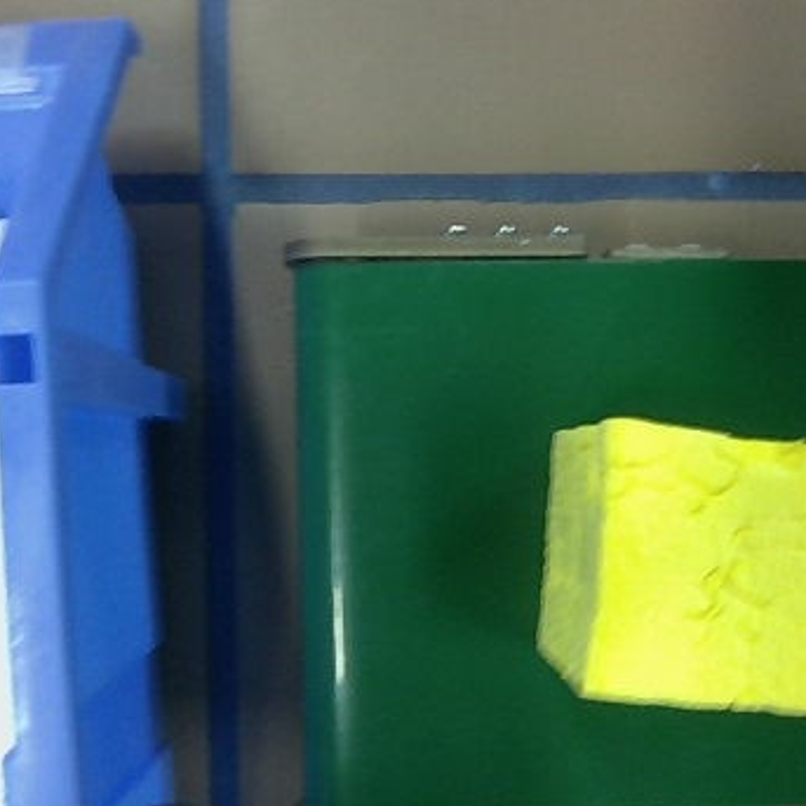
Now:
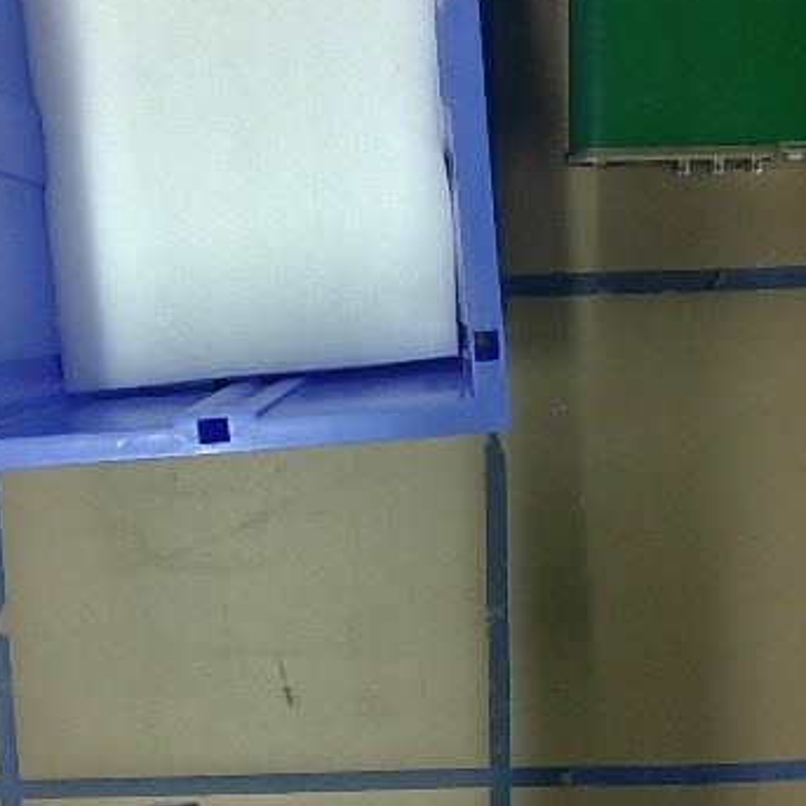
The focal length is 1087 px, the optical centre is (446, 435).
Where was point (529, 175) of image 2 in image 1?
[284, 760]
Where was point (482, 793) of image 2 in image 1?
out of view
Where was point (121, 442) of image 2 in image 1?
out of view
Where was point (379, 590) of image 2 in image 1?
out of view
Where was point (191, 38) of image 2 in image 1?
out of view
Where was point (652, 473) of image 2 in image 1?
out of view
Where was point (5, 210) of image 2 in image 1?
out of view
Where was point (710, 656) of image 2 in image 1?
out of view
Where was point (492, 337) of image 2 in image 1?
out of view
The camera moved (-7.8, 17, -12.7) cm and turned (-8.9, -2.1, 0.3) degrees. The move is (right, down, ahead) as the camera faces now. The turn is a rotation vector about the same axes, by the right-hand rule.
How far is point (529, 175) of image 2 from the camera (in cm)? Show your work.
Match in image 1: (284, 760)
Lens distortion: small
With the camera's turn undone = (284, 760) rotated by (8.9, 2.1, -0.3) degrees = (330, 582)
Disparity in y = 582 - 175 = 407 px
Pixels from centre = 582 - 435 = 147 px
Depth = (focal length * move down - pixels from centre * move ahead) / disparity = (1087 * 17 - 147 * (-12.7)) / 407 = (18479 - (-1866.9)) / 407 = 20345.9 / 407 = 50.0 cm
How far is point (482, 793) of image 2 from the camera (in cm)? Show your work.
Match in image 1: out of view, so can't triangulate
Depth by eye: about 54.5 cm
